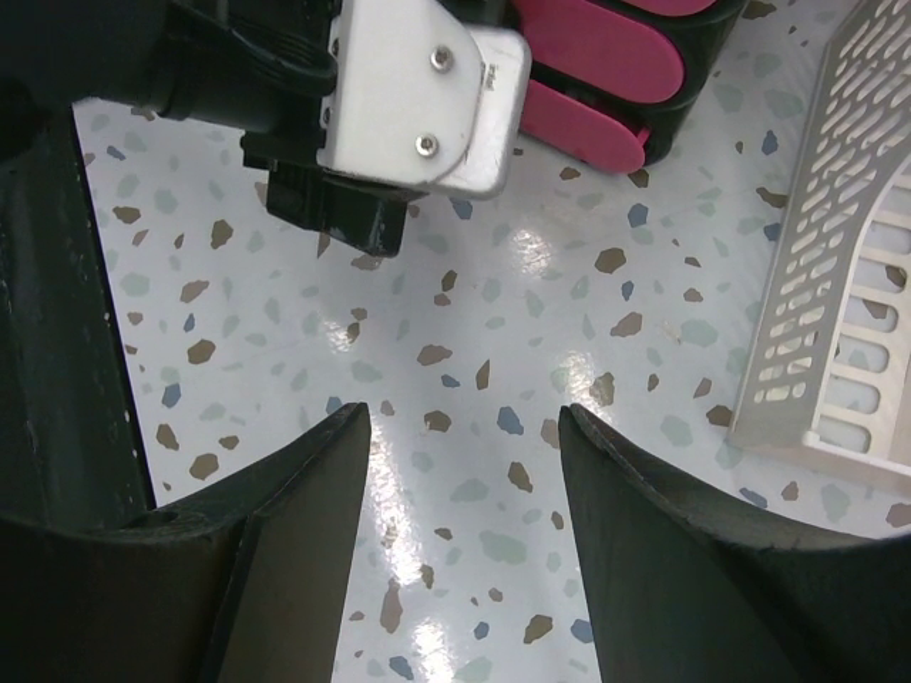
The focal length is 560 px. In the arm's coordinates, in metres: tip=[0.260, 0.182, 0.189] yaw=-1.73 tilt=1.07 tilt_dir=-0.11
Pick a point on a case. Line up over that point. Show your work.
Case: pixel (612, 71)
Spot straight below the gripper: (492, 438)
Offset right in the image ≈ 0.060 m
Offset up in the image ≈ 0.161 m
Image right, in the arm's axes = (cos(yaw), sin(yaw)) = (cos(-1.73), sin(-1.73)) = (-0.159, -0.987)
Image up, in the arm's axes = (-sin(yaw), cos(yaw)) = (0.987, -0.159)
Move = offset right × image right + offset up × image up = 0.060 × (-0.159, -0.987) + 0.161 × (0.987, -0.159) = (0.149, -0.085) m
Target = tip + move = (0.260, 0.182) + (0.149, -0.085) = (0.409, 0.097) m
Distance to move = √(0.149² + (-0.085)²) = 0.172 m
Lined up before the move (within 0.02 m)? 0.172 ≥ 0.02, so no
